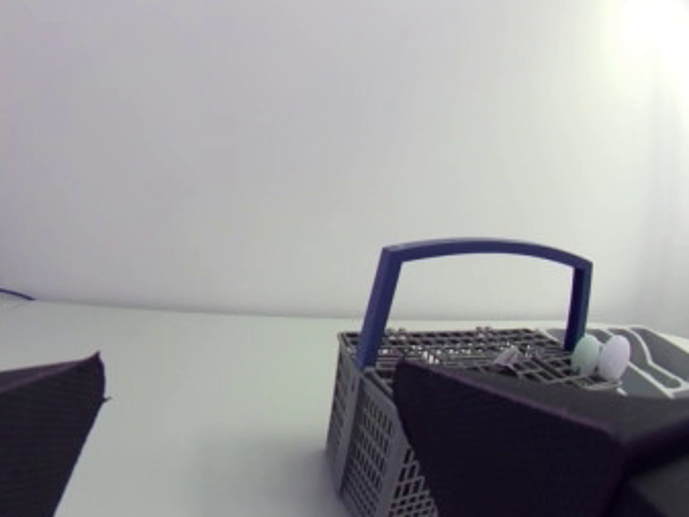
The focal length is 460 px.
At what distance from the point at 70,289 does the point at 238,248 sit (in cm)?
30.9

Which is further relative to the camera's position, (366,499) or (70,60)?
(70,60)

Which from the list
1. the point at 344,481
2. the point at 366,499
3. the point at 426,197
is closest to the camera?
the point at 366,499

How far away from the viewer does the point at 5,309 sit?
2.018ft

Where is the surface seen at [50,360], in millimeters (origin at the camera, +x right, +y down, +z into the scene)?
(-361, 132, 484)

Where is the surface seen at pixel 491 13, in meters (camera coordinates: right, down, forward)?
(0.315, -0.475, 0.801)

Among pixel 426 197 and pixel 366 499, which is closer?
pixel 366 499

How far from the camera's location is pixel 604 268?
1002 mm

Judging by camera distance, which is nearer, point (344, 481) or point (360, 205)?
point (344, 481)

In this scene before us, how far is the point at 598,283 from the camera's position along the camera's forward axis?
39.57 inches

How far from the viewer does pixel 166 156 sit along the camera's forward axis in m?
0.70

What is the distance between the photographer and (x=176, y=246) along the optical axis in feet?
2.43

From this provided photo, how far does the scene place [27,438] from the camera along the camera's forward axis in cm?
6.1

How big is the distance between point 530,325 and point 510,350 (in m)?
0.58

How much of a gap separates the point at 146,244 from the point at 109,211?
85 mm

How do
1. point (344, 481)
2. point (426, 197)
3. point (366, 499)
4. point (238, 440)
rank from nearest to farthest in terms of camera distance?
point (366, 499)
point (344, 481)
point (238, 440)
point (426, 197)

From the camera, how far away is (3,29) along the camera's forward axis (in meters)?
0.57

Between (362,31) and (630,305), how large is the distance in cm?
94.2

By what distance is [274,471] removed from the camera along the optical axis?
37.2 centimetres

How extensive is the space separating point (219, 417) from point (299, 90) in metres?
0.54

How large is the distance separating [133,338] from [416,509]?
0.48 meters

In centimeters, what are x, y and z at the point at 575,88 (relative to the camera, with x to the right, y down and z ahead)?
(52.5, -35.9, 88.5)

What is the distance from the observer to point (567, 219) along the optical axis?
94.0 centimetres
